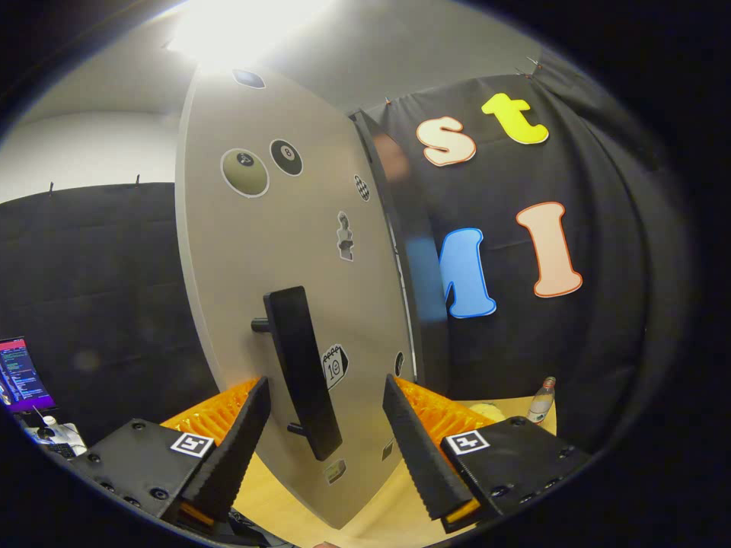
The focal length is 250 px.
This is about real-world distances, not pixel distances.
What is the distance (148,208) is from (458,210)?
1355 mm

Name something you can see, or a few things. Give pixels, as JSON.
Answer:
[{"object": "black bar handle", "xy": [300, 372]}, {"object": "bright ceiling light", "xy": [241, 26]}, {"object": "pale shoe cabinet door", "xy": [286, 250]}]

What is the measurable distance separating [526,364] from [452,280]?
376 mm

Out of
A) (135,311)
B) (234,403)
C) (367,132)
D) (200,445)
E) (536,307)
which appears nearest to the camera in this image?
(200,445)

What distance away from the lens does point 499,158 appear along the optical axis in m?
0.57

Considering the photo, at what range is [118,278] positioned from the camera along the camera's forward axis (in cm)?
68.8

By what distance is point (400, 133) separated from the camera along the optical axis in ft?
2.34

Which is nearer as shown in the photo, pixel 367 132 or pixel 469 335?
pixel 367 132

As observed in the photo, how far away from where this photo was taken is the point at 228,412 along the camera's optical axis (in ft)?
0.28

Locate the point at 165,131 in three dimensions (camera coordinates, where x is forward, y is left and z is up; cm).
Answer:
(96.7, 125.4, 113.4)

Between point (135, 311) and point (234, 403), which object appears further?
point (135, 311)

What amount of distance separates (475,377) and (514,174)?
69.0cm

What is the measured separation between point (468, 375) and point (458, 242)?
46.1cm

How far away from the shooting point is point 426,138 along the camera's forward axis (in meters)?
0.68

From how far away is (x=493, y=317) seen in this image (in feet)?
2.08

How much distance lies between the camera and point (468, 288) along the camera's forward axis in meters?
0.66

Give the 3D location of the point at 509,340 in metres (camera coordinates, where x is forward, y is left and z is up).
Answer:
(0.609, -0.422, -0.209)

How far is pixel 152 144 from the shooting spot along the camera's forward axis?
2.942 ft
